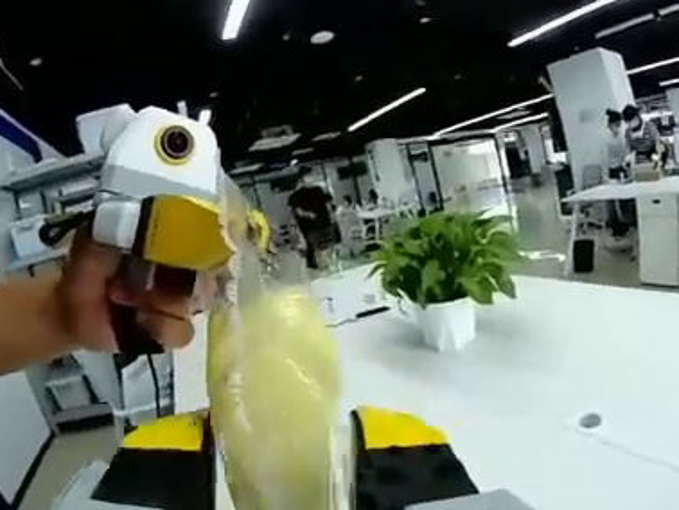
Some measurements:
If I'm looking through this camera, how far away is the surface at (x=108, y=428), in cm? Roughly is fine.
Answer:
About 203 cm
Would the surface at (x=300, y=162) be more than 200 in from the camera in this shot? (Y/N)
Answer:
Y
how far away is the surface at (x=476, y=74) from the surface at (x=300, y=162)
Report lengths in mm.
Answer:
About 3172 mm
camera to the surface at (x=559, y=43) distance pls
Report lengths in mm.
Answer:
About 4134 mm
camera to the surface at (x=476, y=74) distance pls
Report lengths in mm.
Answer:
About 5034 mm
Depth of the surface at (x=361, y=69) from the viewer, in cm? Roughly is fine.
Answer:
About 434 cm
